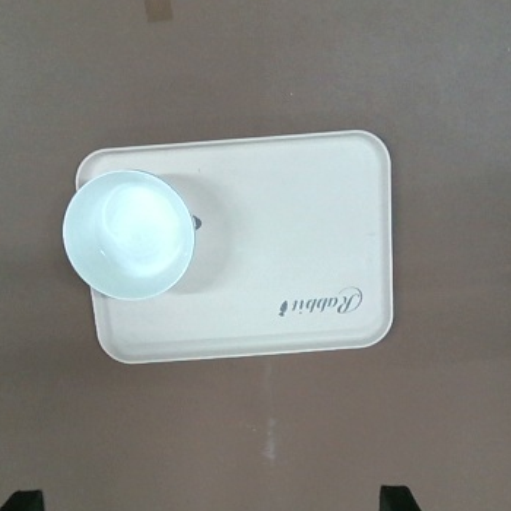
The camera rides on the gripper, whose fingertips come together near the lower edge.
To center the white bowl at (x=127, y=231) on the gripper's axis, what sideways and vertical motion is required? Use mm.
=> The gripper should go 111 millimeters left and 80 millimeters up.
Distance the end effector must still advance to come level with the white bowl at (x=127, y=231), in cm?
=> Looks like 39.8 centimeters.
